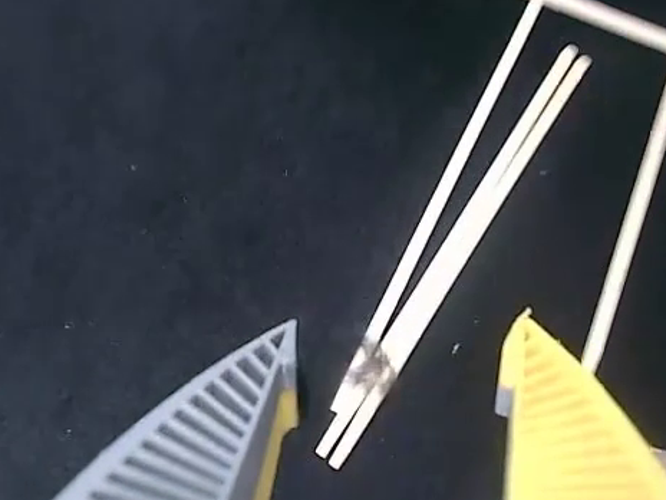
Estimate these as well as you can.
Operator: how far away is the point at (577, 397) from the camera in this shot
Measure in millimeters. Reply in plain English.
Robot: Seen from the camera, the point at (577, 397) lies at a depth of 105mm.
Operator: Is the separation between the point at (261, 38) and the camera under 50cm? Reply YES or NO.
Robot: YES
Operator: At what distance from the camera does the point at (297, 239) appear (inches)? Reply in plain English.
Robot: In this image, the depth of the point at (297, 239) is roughly 10.1in.
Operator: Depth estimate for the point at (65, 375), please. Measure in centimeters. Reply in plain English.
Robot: Relative to the camera, the point at (65, 375) sits at a depth of 24.4cm.
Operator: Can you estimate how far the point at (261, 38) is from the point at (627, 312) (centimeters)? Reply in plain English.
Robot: From the point at (627, 312) to the point at (261, 38) it is 18.5cm.
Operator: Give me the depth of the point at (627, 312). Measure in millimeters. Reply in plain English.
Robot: Measured from the camera, the point at (627, 312) is 259mm away.
